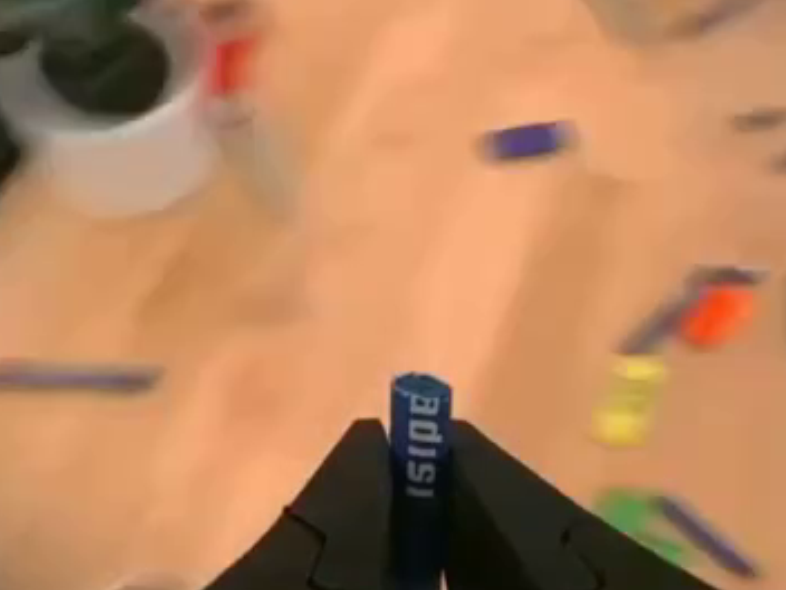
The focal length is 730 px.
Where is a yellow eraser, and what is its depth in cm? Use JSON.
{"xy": [621, 416], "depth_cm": 38.7}
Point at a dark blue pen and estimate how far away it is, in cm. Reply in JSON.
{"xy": [418, 392], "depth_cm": 9.5}
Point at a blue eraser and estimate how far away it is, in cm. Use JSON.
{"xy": [537, 139], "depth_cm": 46.6}
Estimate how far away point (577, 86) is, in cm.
48.9
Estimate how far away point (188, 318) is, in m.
0.397
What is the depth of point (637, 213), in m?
0.446
